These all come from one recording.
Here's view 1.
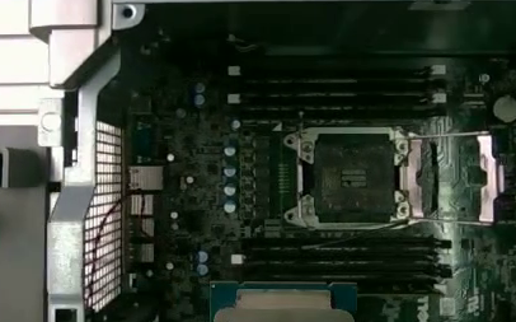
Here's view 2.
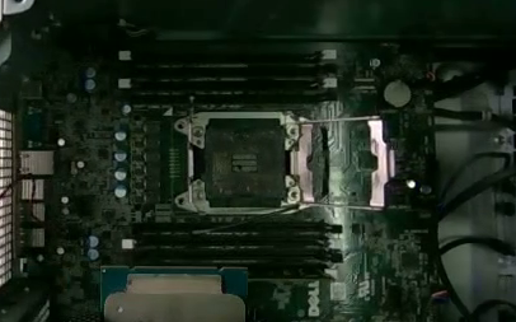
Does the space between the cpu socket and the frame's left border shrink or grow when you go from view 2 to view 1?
grow
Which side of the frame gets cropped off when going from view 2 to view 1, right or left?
right
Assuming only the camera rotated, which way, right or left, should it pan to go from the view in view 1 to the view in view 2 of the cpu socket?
right
